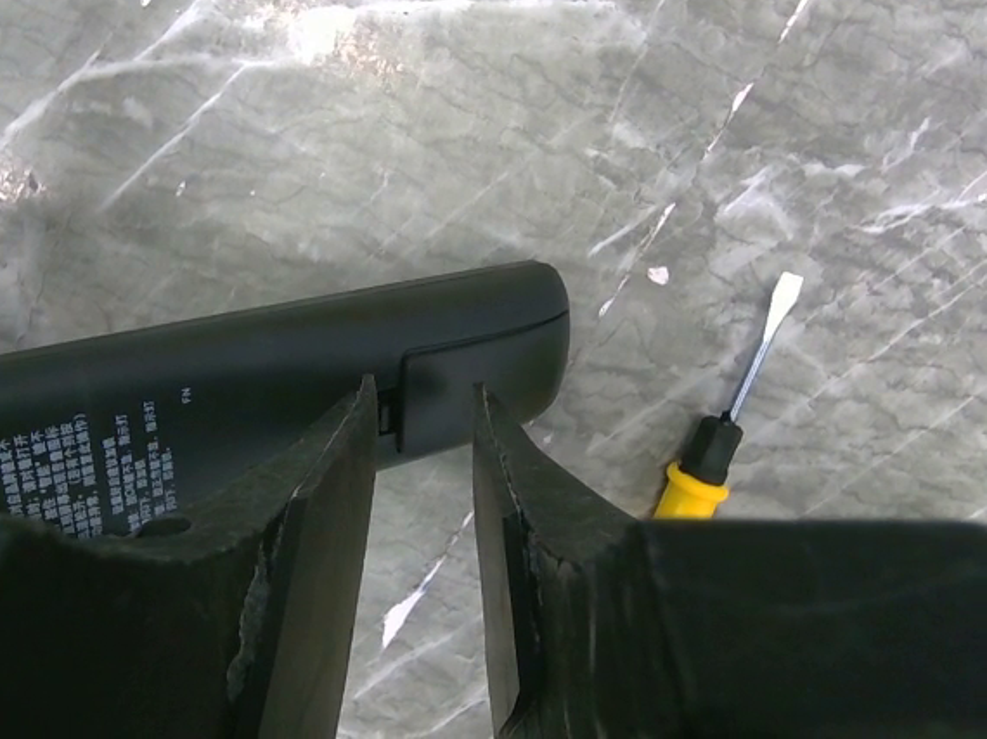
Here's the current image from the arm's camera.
the screwdriver at (x=740, y=400) lateral displacement ... 10 cm right
